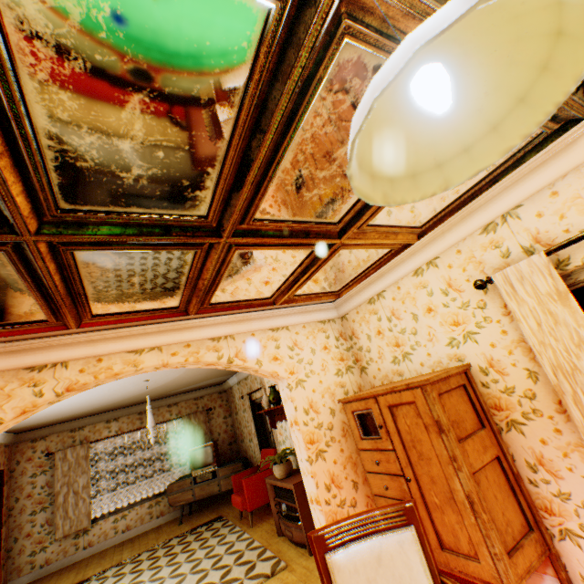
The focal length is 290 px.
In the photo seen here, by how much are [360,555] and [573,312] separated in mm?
2120

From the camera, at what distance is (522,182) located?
2.29m

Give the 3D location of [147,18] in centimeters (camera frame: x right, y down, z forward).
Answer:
(-43, -81, 86)

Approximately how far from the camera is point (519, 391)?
8.11 ft

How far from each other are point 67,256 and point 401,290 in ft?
10.3

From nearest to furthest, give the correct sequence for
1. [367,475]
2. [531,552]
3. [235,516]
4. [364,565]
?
[364,565]
[531,552]
[367,475]
[235,516]

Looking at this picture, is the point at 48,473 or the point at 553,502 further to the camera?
the point at 48,473

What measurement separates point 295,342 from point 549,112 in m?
3.48

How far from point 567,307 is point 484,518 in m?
1.65

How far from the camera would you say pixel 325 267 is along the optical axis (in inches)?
119

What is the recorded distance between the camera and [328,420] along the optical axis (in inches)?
144

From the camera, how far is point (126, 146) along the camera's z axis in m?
1.21

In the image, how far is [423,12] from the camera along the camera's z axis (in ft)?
3.34

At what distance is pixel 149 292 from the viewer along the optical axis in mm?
2438

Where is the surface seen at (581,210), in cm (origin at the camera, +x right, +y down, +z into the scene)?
(204, -57, 205)

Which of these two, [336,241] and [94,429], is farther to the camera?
[94,429]

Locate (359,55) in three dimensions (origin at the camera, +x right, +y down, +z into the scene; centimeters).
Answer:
(26, -92, 114)

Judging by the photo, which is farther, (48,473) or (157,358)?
(48,473)

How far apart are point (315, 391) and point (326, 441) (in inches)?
22.7

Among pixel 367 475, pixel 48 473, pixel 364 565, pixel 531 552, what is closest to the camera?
pixel 364 565

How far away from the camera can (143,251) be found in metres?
1.86

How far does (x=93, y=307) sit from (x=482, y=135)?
2734 millimetres

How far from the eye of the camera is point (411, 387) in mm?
2617
